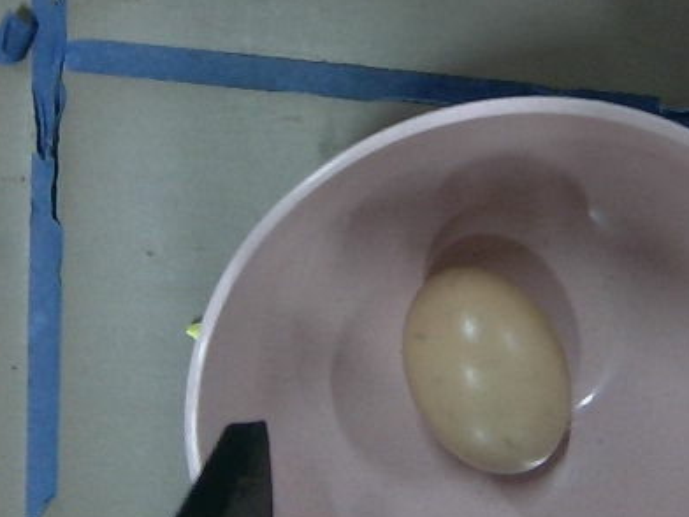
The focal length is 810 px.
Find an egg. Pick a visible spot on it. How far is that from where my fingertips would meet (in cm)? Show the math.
Where the fingertips would meet: at (512, 441), depth: about 16.0 cm
Egg: at (482, 349), depth: about 21.1 cm
Ahead = object depth - fingertip depth = 21.1 - 16.0 = 5.1 cm
Right of the fingertips: about -0.4 cm
Down from the fingertips: about -0.6 cm
Straight-line distance = sqrt(ahead^2 + right^2 + down^2) = sqrt(5.1^2 + (-0.4)^2 + (-0.6)^2) = 5.2 cm
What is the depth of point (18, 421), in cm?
25.4
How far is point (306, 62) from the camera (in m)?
0.23
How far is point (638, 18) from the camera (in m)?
0.23
